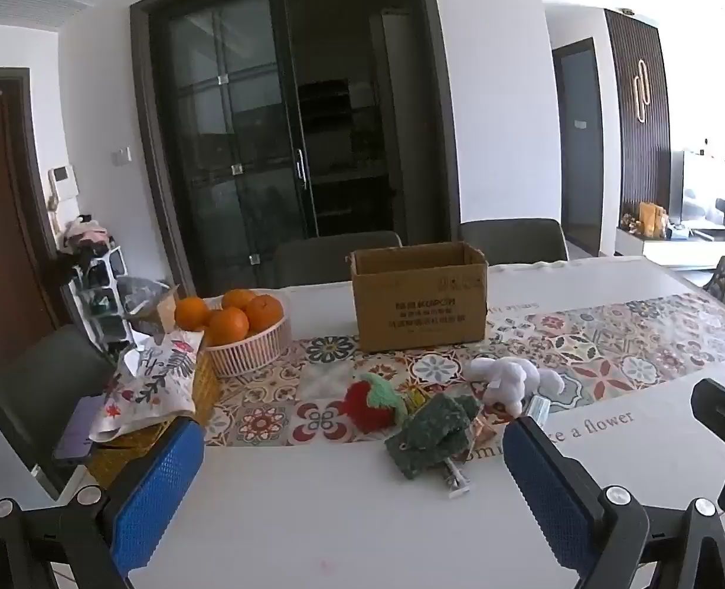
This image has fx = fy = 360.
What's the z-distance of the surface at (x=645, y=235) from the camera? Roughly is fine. 87 inches.
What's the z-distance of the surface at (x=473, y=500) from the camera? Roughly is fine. 14 inches.
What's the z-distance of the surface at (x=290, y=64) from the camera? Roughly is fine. 60 inches.
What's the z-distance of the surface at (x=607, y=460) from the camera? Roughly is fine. 14 inches.
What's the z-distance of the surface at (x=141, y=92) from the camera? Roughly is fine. 56 inches.
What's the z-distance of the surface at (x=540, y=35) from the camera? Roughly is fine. 53 inches.
